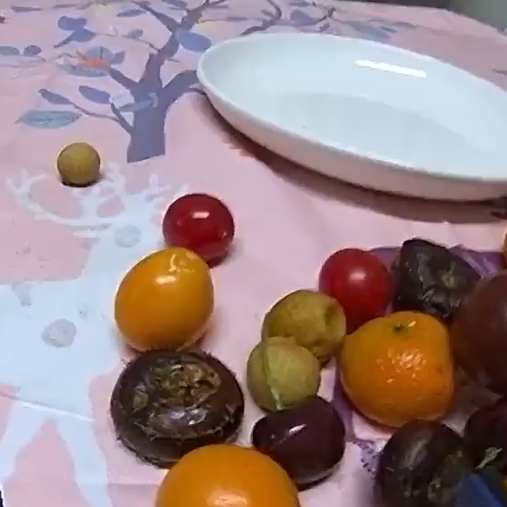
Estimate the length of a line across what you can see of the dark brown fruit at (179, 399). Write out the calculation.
Physical size ≈ 4.0 cm
Opposite edges: (114, 426), (234, 377)
Apparent size = √((234 − 114)² + (426 − 377)²) = 130 px
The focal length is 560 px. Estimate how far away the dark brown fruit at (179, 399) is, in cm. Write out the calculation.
Depth = focal length × physical size / apparent size = 560 × 4.0 / 130 = 17.2 cm
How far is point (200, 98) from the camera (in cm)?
35.9
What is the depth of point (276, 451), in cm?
15.7
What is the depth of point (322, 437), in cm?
15.9
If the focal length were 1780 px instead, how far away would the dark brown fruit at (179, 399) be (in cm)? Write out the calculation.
Depth = focal length × physical size / apparent size = 1780 × 4.0 / 130 = 54.8 cm
